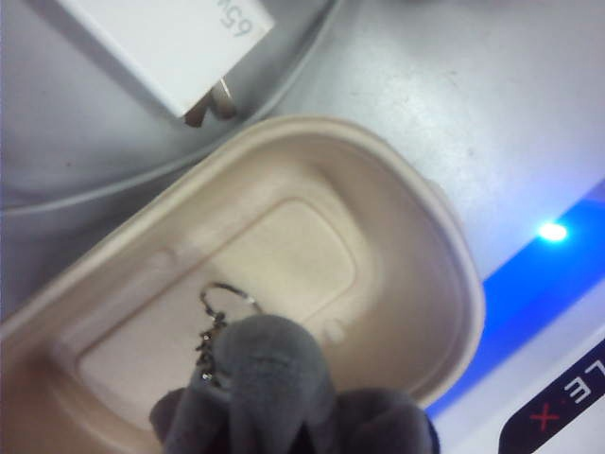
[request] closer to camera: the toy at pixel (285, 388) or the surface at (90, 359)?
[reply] The toy at pixel (285, 388) is closer.
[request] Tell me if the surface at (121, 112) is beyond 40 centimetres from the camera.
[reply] No.
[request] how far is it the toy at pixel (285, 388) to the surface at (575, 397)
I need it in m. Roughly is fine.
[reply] Somewhere around 0.20 metres.
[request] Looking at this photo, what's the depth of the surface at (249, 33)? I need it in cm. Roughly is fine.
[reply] The camera is 13 centimetres from the surface at (249, 33).
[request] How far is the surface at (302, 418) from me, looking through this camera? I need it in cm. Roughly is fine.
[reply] The surface at (302, 418) sits about 9 centimetres away.
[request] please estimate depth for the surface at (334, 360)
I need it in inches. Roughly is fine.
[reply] I'd say 7 inches.
